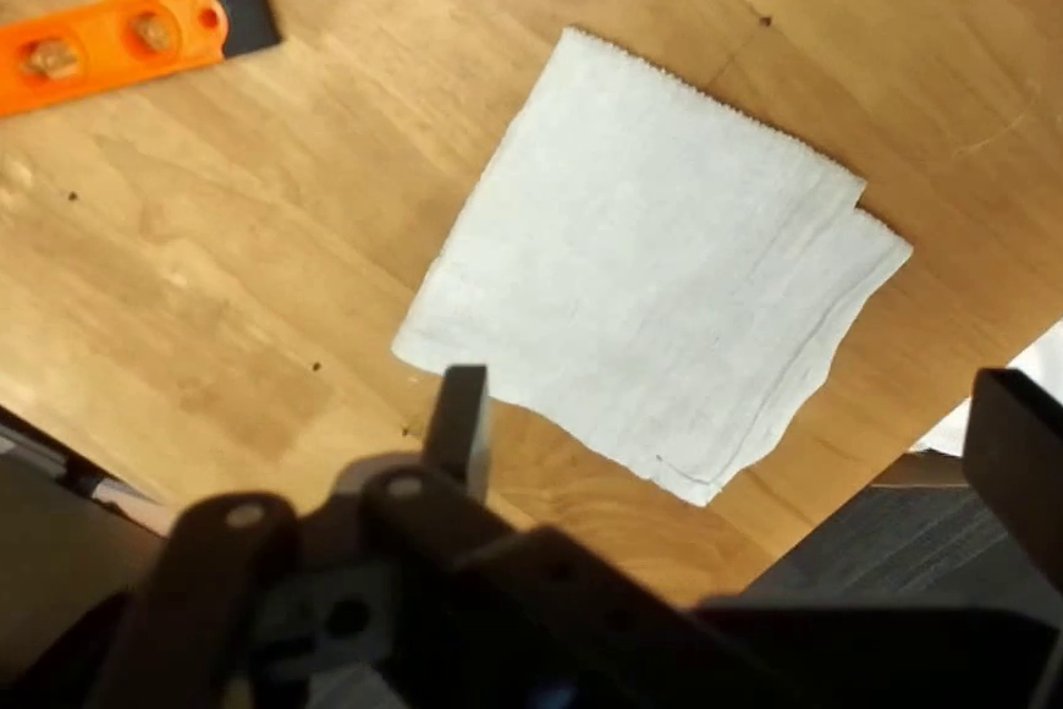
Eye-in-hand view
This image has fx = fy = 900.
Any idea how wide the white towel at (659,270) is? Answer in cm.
Around 21.5 cm.
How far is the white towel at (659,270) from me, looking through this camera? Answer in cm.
Around 48.1 cm.
